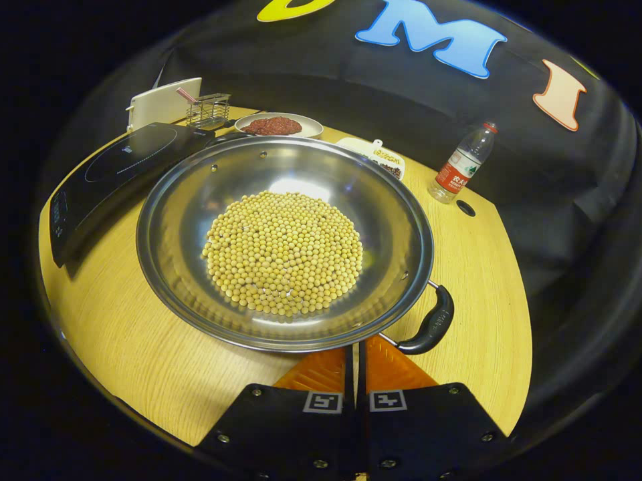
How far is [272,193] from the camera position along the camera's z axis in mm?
237

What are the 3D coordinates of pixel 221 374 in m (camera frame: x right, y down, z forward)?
(-0.087, 0.120, 0.128)

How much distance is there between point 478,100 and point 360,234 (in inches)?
19.71

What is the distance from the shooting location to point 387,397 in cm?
5.7

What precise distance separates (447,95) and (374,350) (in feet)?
1.910

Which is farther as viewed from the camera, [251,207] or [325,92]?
[325,92]

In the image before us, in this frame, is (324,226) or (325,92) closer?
(324,226)

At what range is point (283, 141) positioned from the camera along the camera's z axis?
22.0cm

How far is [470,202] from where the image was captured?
0.424m

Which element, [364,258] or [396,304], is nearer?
[396,304]

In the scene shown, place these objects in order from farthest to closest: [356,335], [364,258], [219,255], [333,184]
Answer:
1. [333,184]
2. [364,258]
3. [219,255]
4. [356,335]

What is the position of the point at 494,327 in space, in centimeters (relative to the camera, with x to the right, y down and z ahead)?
(22.7, 13.4, 19.5)

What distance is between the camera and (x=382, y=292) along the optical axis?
0.165 m

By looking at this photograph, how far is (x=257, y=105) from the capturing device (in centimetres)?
52.9

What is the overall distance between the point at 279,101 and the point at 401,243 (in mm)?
606

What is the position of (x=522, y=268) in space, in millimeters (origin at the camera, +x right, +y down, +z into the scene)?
(662, 103, 475)

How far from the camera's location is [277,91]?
1.572 ft

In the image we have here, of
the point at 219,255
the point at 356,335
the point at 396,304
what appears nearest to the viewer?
the point at 356,335

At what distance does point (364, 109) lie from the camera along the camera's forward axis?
451 millimetres

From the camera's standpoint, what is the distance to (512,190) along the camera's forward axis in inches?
15.91

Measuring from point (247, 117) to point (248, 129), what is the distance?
6.4 cm

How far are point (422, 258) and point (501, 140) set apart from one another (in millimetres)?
507

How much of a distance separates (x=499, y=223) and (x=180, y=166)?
625mm
